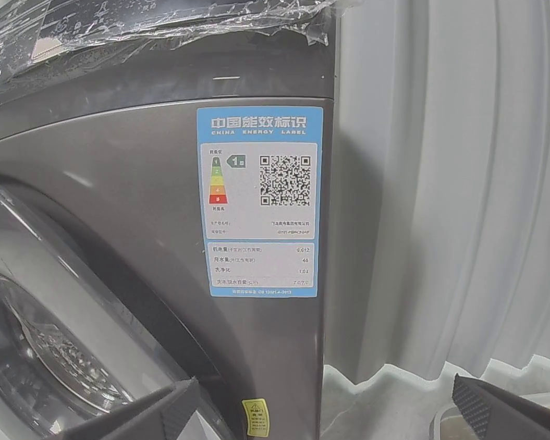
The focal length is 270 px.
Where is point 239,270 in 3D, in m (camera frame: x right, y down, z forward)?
(-0.022, 0.030, 0.161)

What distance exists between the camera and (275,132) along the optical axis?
140 millimetres

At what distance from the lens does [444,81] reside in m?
0.556

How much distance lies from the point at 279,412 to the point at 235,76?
9.41 inches

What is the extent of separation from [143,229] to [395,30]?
2.101ft

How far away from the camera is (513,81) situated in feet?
1.645

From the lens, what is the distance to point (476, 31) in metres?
0.468

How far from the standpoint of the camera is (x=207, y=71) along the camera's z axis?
0.134 metres

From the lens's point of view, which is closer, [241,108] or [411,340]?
[241,108]

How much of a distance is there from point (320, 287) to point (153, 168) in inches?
4.77

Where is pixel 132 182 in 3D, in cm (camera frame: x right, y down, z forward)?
(-8.5, -2.3, 15.5)

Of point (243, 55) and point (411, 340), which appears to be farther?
point (411, 340)

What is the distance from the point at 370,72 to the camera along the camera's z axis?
56.1cm

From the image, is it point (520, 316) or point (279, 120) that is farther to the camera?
point (520, 316)

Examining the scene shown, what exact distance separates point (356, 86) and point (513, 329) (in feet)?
2.999

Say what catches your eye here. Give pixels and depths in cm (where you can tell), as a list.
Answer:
- blue label (260,203): 15.0 cm
- round glass door (38,347)

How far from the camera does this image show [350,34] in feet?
1.901

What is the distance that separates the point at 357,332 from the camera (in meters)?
0.698
